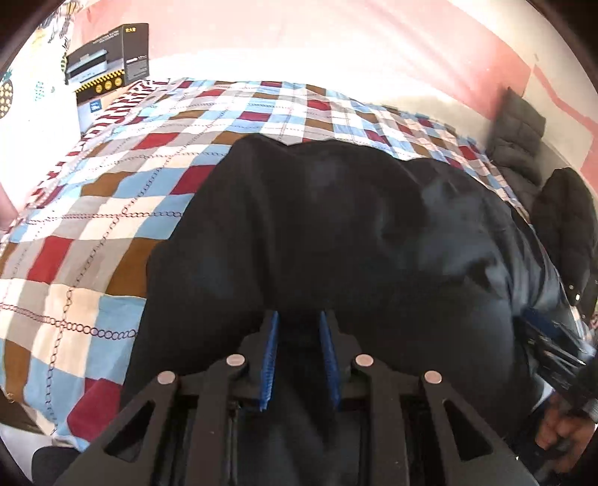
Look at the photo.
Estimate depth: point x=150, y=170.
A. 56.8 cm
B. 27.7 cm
B. 27.7 cm

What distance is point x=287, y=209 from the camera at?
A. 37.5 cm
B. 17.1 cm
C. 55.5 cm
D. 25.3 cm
B. 17.1 cm

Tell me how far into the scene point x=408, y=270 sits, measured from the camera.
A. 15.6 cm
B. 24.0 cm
A. 15.6 cm

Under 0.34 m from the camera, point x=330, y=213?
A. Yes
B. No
A. Yes

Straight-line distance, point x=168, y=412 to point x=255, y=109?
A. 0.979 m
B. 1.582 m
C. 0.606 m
C. 0.606 m

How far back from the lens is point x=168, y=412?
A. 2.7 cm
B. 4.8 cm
B. 4.8 cm

